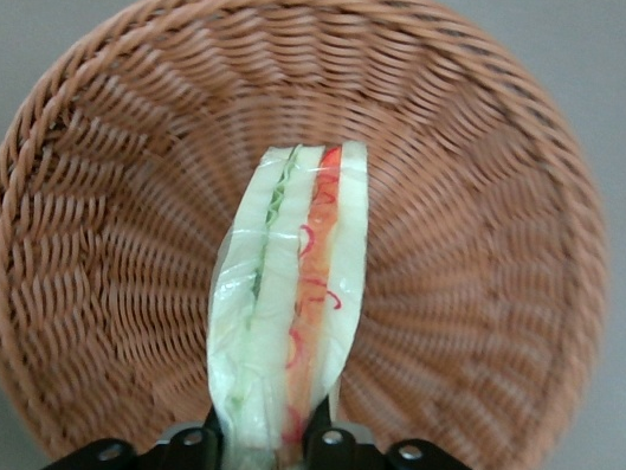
Operator: Estimate the real-world distance between pixel (281, 204) and pixel (323, 101).
Robot: Approx. 9.4 cm.
Operator: What distance is pixel (275, 452) from the camera at?
Robot: Approx. 12.3 cm.
Operator: Let me know how far beyond pixel (281, 204) pixel (602, 436) sits along the viewing direction.
Robot: Approx. 12.0 cm.
Operator: how far away is pixel (323, 101) from the camera in this shot
Robot: Approx. 23.4 cm.
Operator: What's the depth to pixel (486, 285)?
Robot: Approx. 24.8 cm.
Operator: Need depth of pixel (421, 401) from the camera.
Robot: Approx. 26.1 cm.
Operator: Looking at this photo, what's the depth of pixel (375, 257)?
Robot: Approx. 25.0 cm.
Operator: What's the distance between pixel (375, 257) and pixel (275, 452)?
Robot: Approx. 14.3 cm.
